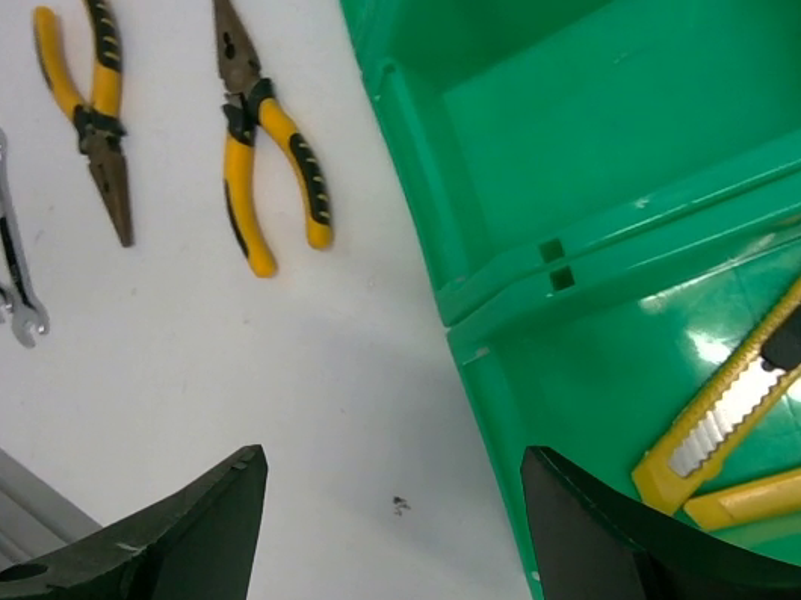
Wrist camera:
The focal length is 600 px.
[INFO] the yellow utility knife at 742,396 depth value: 23 centimeters.
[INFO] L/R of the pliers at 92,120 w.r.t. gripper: Left.
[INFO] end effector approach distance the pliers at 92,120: 26 centimeters.
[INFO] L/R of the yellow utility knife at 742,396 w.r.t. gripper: Right.
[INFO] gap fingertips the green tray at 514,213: 16 centimeters.
